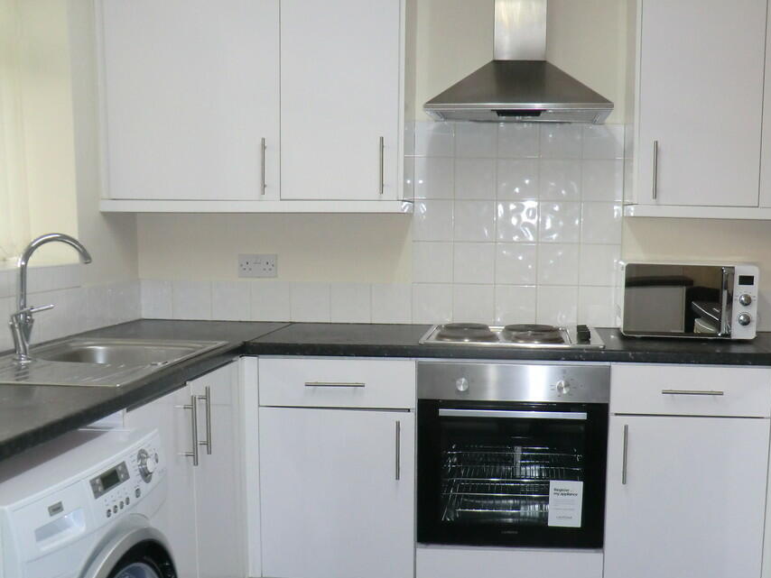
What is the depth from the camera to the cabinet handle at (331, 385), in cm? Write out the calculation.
Edges: (304, 385), (365, 385)
Real size across the view: about 19.0 cm
Size in pixels = 365 - 304 = 61 px
Focal length: about 910 px
Depth = focal length * real size / size in pixels = 910 * 19.0 / 61 = 283.4 cm
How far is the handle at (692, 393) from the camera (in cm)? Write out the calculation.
Edges: (661, 392), (724, 393)
Real size across the view: about 18.9 cm
Size in pixels = sqrt((724 - 661)^2 + (393 - 392)^2) = 63 px
Depth = focal length * real size / size in pixels = 910 * 18.9 / 63 = 273.0 cm
